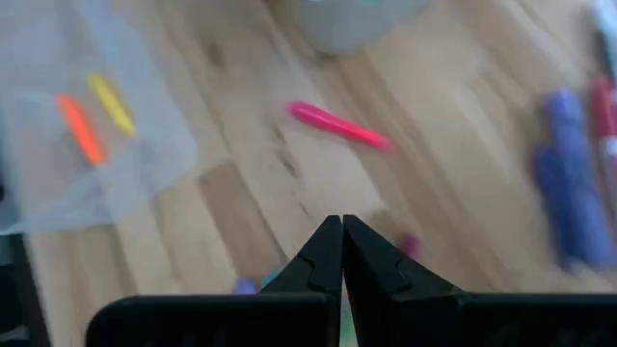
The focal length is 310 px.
### Find the depth of the spot at (257, 237). In metres, please. Answer in JSON.
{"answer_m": 0.259}

### How far away from the viewer does the spot at (67, 25) sit in metres? Answer in JSON.
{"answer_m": 0.347}

### What distance separates the spot at (221, 76) from the camera in metres? Answer in JSON.
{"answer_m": 0.294}

